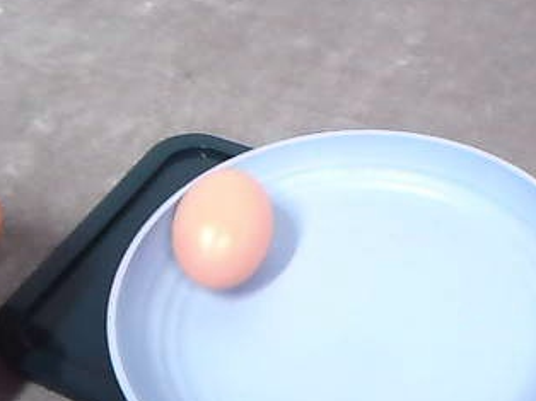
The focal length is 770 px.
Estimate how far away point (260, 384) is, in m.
0.307
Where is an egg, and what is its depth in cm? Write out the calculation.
Position in the image: (222, 222)
Opposite edges: (222, 169), (222, 289)
Size in pixels = 289 − 169 = 120 px
True size ≈ 5.3 cm
Distance from the camera = focal length × true size / size in pixels = 770 × 5.3 / 120 = 34.0 cm
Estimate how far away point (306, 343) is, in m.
0.320
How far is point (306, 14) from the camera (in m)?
0.502
